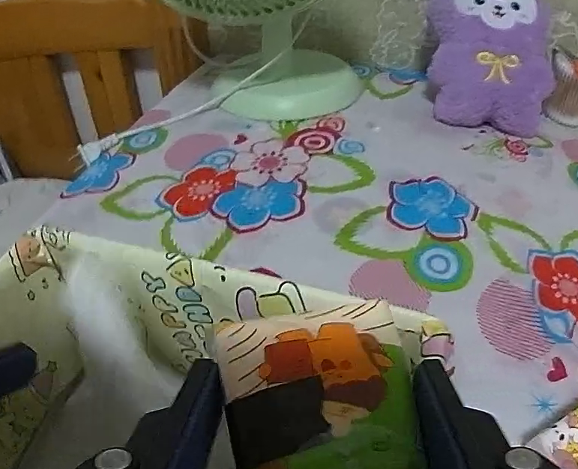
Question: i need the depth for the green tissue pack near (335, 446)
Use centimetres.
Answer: 9.5

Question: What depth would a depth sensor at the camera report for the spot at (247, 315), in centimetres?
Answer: 18.1

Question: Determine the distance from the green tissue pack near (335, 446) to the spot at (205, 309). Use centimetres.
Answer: 10.5

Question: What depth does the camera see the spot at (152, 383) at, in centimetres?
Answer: 22.0

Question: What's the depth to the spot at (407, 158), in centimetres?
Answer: 41.1

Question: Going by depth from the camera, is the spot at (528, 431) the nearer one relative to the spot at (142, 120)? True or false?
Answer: True

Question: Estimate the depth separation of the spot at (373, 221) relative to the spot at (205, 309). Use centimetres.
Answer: 15.6

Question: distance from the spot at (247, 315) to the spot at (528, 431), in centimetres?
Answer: 16.8

